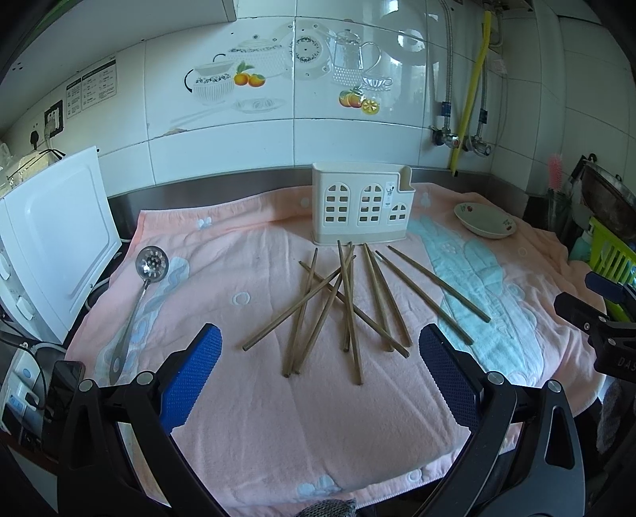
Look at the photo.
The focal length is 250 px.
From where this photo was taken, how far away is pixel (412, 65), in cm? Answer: about 43.0 cm
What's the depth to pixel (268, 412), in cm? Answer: about 20.2 cm
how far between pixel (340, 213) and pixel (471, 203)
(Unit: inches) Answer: about 18.0 in
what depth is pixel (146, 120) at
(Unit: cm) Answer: about 36.7 cm
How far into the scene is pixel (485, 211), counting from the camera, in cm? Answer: about 58.3 cm
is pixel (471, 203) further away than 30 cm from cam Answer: yes
